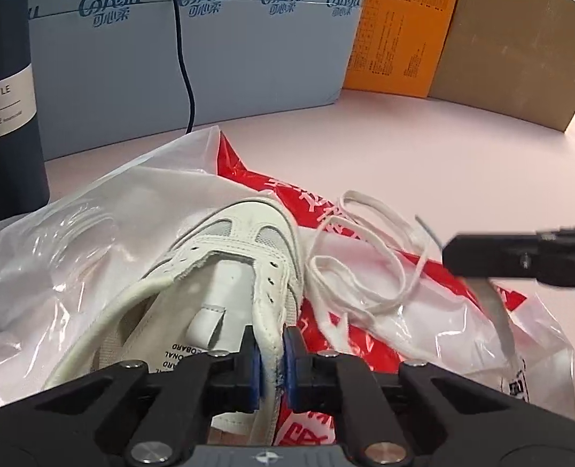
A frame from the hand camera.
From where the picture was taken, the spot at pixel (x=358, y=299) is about 25.9 cm away.
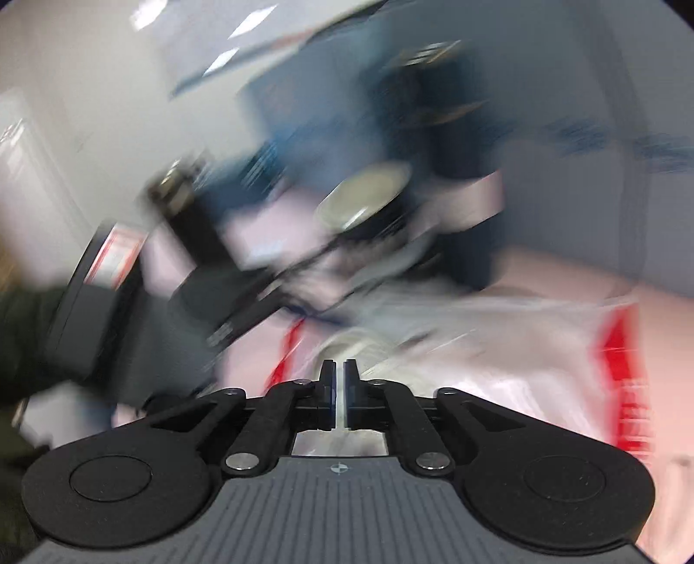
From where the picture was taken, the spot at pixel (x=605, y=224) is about 21.7 cm away.
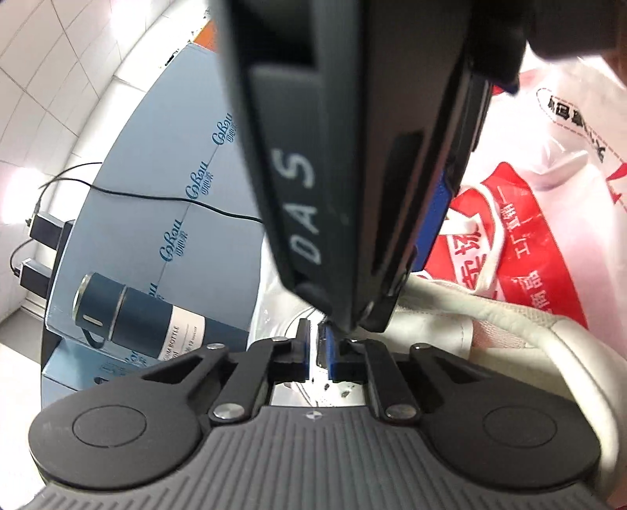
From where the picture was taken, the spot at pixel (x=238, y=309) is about 39.2 cm away.
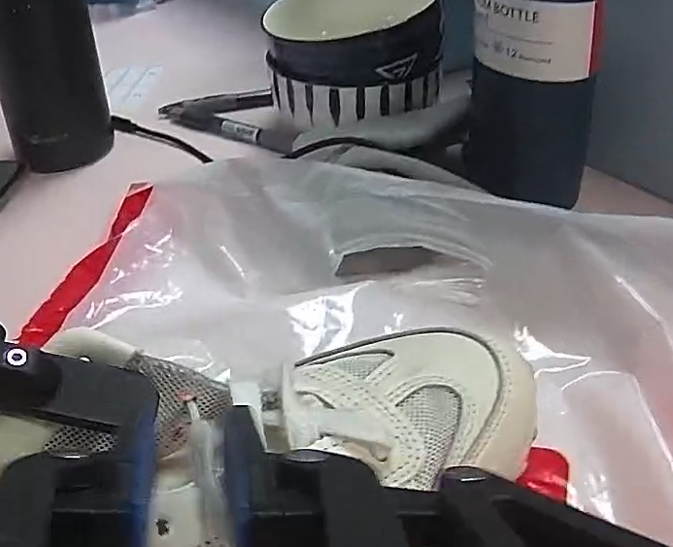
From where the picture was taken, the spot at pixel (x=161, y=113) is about 49.5 cm away.
